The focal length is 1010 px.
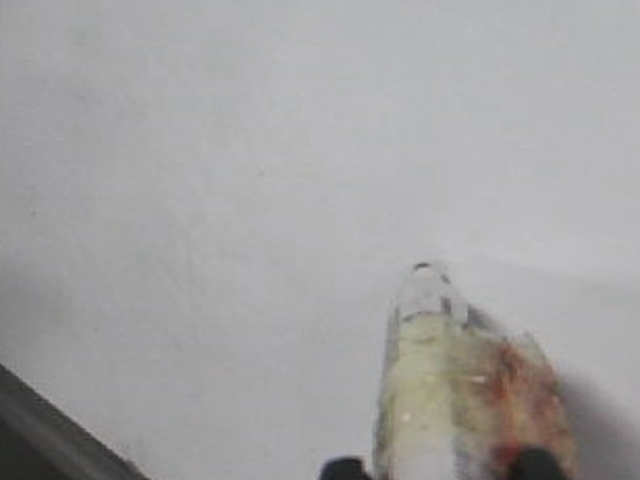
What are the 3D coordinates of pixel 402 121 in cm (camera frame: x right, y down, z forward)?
(1.7, -2.4, 20.7)

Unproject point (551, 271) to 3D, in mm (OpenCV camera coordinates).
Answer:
(43, 6, 185)

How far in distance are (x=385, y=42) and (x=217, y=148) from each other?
6.6cm

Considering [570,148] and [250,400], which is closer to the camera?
[570,148]

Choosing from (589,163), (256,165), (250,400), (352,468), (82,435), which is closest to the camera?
(352,468)

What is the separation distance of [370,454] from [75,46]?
0.15 meters

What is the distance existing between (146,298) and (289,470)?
0.231ft

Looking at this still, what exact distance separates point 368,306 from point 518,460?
0.381 ft

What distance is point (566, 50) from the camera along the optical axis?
173mm

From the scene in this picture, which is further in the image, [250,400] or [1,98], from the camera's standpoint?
[1,98]

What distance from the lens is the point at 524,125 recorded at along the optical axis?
0.18 meters

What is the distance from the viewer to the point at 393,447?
0.11 m

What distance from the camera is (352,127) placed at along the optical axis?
21.9cm

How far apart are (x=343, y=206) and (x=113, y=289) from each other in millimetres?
112

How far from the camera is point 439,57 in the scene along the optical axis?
0.643 ft

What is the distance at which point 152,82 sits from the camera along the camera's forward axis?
27.4cm

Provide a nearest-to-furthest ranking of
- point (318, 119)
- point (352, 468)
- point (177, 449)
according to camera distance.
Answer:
1. point (352, 468)
2. point (318, 119)
3. point (177, 449)

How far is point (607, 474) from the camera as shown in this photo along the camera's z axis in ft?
0.60

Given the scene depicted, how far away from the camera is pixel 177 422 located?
29.9cm

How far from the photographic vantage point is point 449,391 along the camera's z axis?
0.12 meters

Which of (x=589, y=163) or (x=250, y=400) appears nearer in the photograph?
(x=589, y=163)

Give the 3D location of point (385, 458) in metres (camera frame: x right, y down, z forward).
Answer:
(0.007, 0.024, 0.111)

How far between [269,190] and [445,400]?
133 mm
